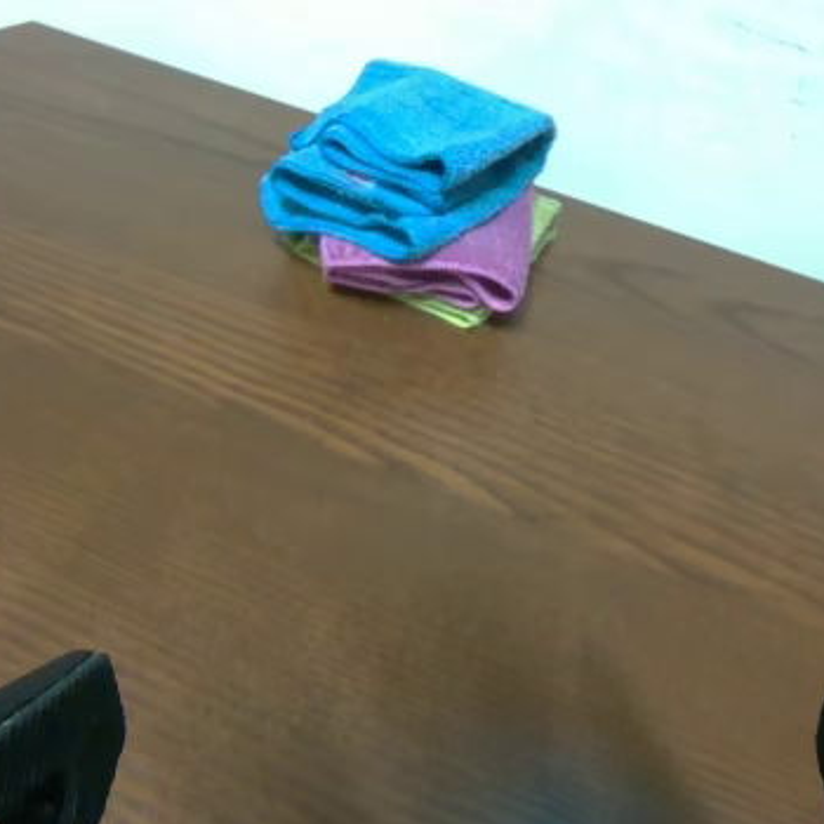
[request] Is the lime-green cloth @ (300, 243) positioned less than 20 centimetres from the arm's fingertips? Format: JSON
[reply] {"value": false}
